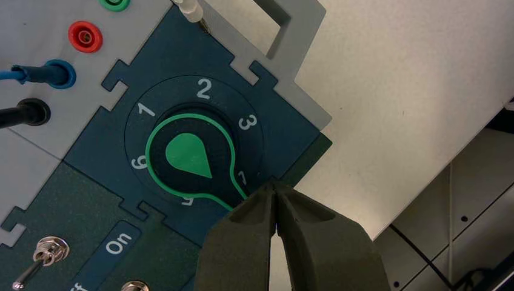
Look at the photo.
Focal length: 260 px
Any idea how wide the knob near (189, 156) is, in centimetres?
4.2 centimetres

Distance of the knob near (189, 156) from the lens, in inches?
4.9 inches

